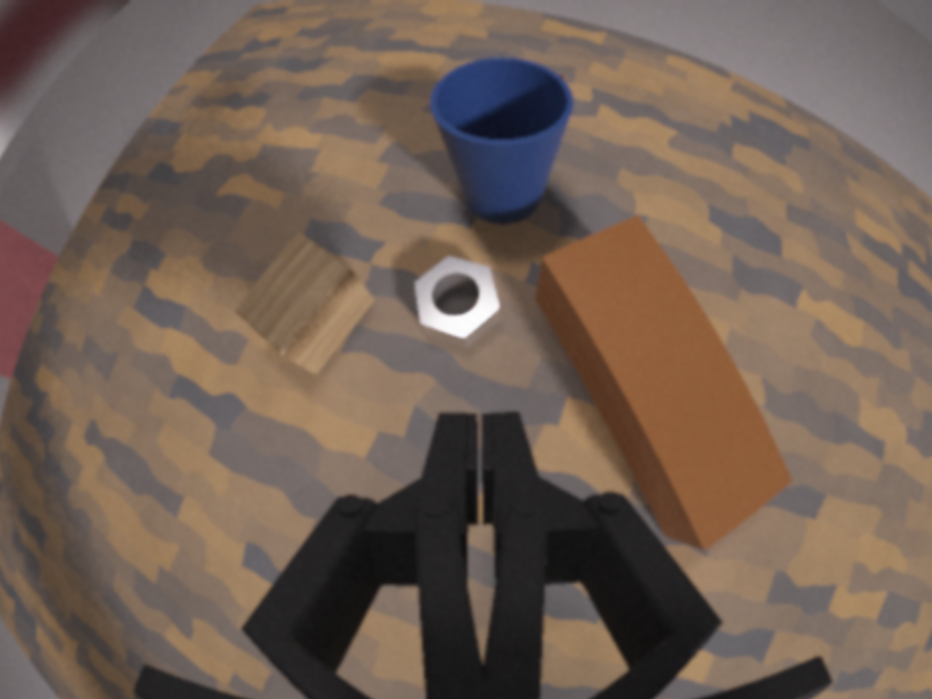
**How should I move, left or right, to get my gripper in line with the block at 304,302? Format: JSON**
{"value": "left"}

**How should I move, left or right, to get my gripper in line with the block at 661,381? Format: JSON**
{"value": "right"}

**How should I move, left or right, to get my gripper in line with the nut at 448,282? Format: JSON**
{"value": "left"}

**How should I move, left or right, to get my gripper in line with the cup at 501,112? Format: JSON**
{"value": "right"}

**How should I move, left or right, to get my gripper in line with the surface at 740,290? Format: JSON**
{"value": "right"}

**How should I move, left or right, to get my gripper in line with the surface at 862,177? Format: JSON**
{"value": "right"}

